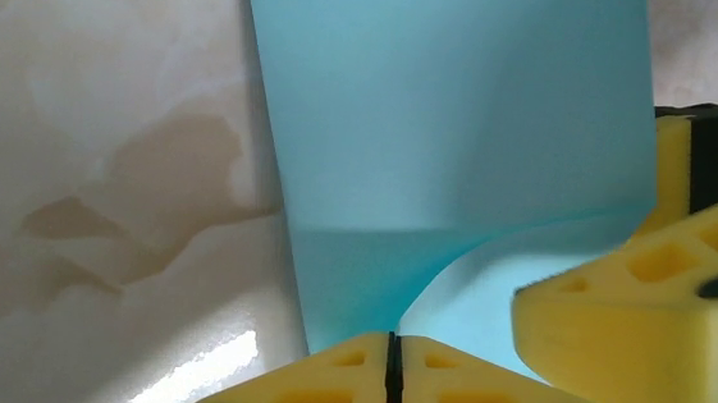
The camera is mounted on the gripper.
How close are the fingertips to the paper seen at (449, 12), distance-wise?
75 millimetres.
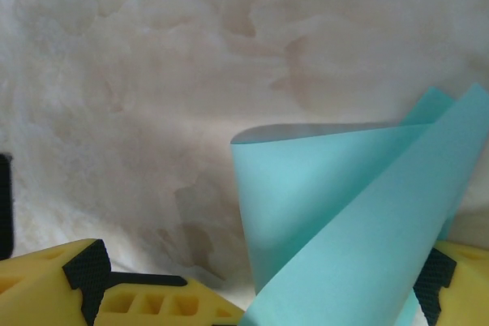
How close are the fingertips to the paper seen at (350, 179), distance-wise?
35 millimetres.
